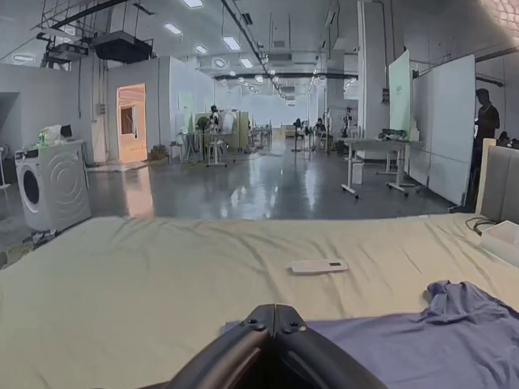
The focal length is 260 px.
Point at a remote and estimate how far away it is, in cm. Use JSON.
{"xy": [322, 265], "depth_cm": 71.9}
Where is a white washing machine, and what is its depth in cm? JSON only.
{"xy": [59, 201], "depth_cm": 188.6}
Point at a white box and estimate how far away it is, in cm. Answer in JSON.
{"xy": [499, 238], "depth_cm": 69.2}
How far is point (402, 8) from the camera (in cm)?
508.0
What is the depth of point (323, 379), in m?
0.06
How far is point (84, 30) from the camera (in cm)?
447.3
